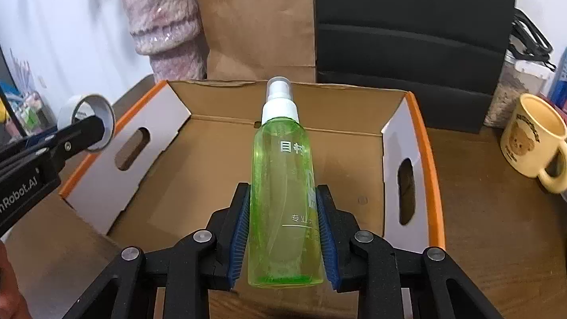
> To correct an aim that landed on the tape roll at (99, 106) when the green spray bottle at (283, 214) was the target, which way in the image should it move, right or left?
Right
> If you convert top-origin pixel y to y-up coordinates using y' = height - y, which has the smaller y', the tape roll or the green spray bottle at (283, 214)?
The green spray bottle
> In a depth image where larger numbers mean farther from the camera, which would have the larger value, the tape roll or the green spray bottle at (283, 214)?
The tape roll
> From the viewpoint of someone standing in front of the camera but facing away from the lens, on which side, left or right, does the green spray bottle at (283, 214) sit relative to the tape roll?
Right
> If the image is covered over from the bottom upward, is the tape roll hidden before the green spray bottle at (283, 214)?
No
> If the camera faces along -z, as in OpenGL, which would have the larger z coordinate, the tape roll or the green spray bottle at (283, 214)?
The green spray bottle
